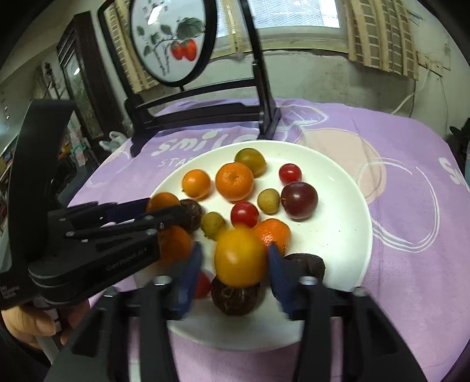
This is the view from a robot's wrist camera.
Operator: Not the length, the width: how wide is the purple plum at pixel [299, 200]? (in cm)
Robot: Roughly 3.8 centimeters
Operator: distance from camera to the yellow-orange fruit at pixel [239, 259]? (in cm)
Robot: Roughly 10.0 centimeters
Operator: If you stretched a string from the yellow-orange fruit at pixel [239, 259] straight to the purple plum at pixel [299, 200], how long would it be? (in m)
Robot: Roughly 0.094 meters
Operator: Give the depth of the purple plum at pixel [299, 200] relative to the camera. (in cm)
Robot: Roughly 16.5 centimeters
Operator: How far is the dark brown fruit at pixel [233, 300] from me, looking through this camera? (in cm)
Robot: Roughly 12.3 centimeters
